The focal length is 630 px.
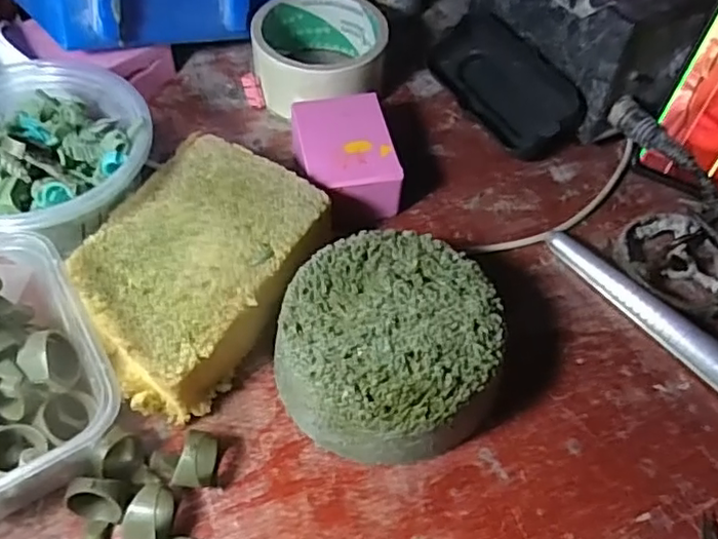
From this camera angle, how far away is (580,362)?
324 millimetres

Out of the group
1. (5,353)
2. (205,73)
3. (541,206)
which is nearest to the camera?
(5,353)

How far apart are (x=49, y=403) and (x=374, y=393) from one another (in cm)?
14.0

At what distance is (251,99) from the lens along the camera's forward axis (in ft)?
1.379

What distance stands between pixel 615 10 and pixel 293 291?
231 millimetres

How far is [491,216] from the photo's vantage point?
14.85 inches

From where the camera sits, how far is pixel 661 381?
0.321m

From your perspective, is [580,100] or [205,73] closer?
[580,100]

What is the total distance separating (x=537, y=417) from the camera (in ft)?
0.991

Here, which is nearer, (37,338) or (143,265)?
(37,338)

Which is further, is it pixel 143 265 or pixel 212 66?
pixel 212 66

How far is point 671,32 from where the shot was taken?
36.5 cm

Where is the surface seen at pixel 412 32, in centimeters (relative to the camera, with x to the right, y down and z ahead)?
(3.7, -16.5, 45.6)

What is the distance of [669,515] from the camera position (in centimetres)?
27.9

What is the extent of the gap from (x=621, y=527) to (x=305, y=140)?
0.254 meters

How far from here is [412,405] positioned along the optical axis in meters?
0.263

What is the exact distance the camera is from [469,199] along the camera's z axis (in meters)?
0.386

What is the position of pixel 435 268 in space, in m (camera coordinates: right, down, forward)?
(0.036, 0.000, 0.301)

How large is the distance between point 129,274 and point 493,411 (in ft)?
0.604

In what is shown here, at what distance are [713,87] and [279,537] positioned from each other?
33.0cm

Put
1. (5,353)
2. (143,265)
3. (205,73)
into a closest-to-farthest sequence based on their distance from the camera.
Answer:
(5,353), (143,265), (205,73)

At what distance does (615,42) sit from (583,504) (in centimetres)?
24.4

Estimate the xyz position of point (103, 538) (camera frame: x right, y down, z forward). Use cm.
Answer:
(-10.9, 11.4, 25.5)
